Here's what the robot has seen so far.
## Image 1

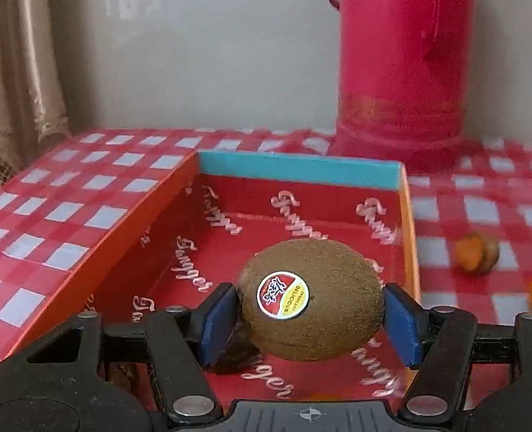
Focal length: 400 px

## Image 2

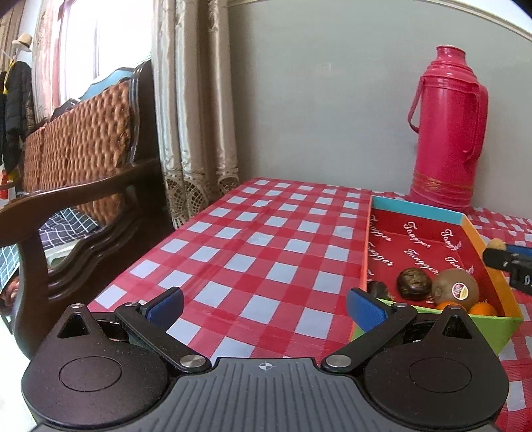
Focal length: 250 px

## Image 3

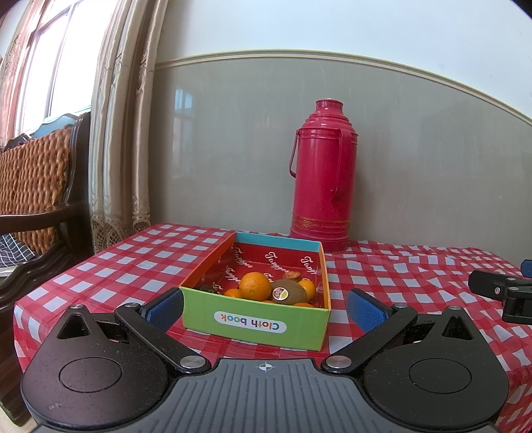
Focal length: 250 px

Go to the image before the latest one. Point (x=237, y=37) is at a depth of 20.9 inches.
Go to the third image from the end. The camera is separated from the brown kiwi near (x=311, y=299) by 5.0 inches.
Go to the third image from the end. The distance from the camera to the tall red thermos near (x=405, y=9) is 11.9 inches.
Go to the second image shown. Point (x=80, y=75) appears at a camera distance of 36.6 inches.
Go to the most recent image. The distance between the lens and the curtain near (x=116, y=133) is 22.8 inches.
